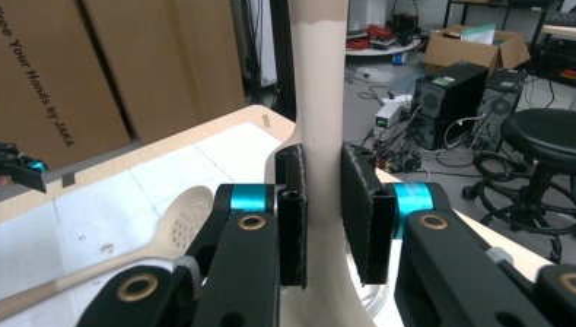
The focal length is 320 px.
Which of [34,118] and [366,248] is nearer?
[366,248]

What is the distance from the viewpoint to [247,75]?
7.444ft

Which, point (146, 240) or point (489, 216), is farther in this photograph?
point (489, 216)

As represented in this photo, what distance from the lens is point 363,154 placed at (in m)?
0.099

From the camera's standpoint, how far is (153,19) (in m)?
1.648

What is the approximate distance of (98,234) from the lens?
18.02 inches

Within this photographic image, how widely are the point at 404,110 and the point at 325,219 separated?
1.931 meters

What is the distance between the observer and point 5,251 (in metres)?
0.445

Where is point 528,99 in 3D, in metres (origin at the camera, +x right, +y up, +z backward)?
(1.543, 0.407, -2.000)

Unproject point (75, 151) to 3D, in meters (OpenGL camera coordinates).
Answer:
(-1.188, 0.069, -1.766)

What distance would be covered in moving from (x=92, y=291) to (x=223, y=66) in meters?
1.797

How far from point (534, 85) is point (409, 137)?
4.164 ft

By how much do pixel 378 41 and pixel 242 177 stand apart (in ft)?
8.478

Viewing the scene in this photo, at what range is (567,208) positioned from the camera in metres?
1.181

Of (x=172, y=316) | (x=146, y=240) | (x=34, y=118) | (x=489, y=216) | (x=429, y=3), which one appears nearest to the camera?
(x=172, y=316)

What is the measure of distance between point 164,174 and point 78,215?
0.466 feet

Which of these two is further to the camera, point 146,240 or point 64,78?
point 64,78

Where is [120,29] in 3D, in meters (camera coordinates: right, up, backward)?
(-0.841, 0.669, -1.578)

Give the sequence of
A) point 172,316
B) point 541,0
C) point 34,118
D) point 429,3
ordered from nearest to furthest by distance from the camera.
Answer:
point 172,316
point 34,118
point 541,0
point 429,3

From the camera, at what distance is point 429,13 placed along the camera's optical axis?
3.001 metres

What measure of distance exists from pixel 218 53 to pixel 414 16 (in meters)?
1.995

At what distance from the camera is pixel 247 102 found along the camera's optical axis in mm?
2281

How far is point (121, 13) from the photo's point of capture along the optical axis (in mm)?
1551
